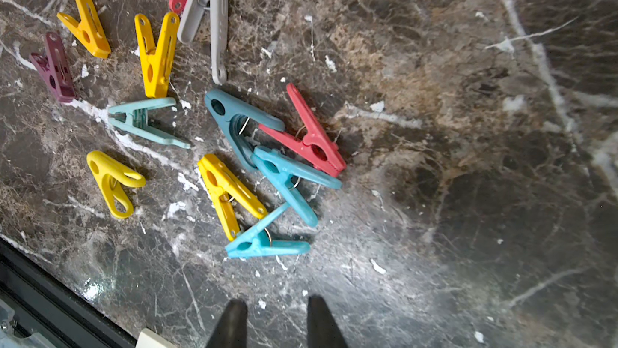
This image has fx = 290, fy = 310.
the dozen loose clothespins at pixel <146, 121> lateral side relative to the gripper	left
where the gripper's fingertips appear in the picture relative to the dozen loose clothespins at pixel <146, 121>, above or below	below
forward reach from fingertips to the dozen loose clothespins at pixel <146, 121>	14 cm
